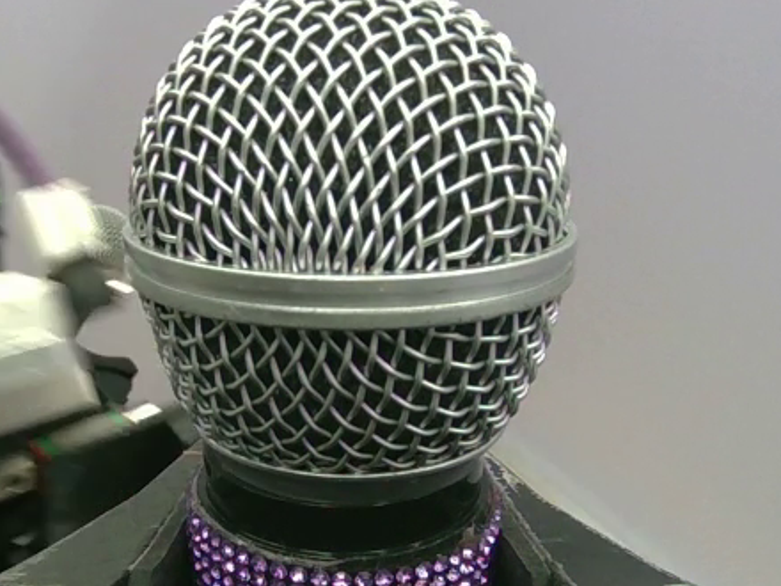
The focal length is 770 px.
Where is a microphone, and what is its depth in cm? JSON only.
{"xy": [354, 233], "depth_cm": 7.0}
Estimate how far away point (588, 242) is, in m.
0.78
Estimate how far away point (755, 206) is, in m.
0.62
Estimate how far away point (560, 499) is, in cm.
88.2
